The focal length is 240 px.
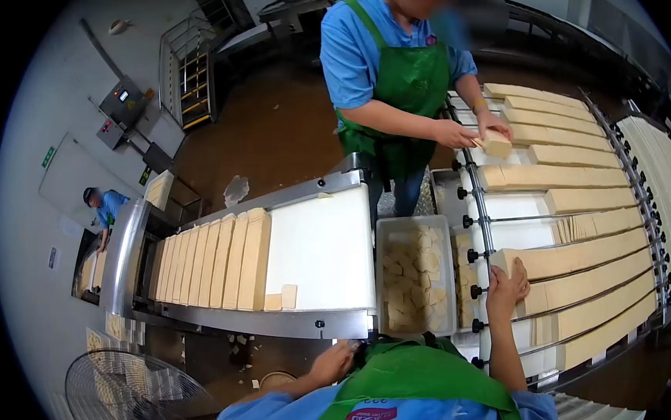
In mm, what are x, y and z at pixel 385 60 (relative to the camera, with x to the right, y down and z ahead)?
(119, -385, 507)

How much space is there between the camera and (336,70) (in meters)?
0.533

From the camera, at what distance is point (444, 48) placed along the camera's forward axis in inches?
20.52

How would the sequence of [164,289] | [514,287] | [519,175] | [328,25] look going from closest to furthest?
1. [514,287]
2. [328,25]
3. [519,175]
4. [164,289]

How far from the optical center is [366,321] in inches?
22.90

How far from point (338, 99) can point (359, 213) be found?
360 mm

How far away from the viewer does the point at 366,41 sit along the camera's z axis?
0.480 meters

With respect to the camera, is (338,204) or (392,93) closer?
(392,93)

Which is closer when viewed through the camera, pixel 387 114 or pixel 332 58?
pixel 332 58

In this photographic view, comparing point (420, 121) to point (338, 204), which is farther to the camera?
point (338, 204)

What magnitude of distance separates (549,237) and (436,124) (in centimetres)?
49.0

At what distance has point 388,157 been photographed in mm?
891

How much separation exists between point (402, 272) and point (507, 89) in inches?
43.05

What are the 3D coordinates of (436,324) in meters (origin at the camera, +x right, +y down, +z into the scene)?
(0.543, 0.616, 1.085)

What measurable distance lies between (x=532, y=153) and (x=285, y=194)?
0.937 metres

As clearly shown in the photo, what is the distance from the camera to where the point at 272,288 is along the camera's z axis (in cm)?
75.0

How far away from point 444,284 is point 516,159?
2.633ft

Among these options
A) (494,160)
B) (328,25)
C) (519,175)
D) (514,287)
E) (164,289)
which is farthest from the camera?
(164,289)

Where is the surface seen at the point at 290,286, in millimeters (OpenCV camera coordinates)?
(-146, 244, 721)

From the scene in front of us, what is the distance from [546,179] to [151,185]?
301.2cm

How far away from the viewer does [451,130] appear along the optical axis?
21.78 inches

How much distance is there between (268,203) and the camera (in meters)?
0.922

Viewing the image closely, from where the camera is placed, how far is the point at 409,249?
127.3 centimetres
